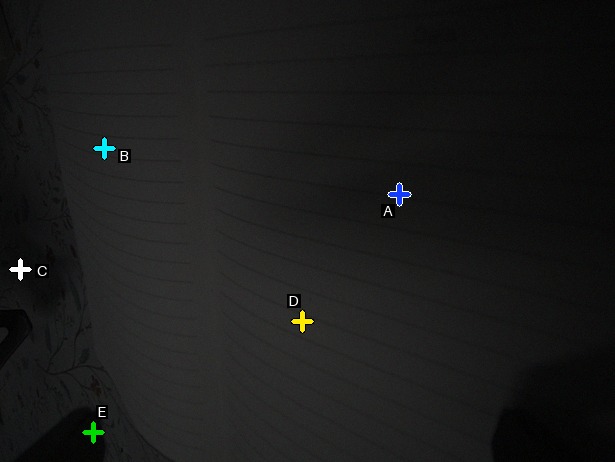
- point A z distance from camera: 11.3 centimeters
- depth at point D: 14.5 centimeters
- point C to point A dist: 38.2 centimeters
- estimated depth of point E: 9.5 centimeters
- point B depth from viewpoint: 17.7 centimeters
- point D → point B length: 11.3 centimeters
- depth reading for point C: 36.6 centimeters
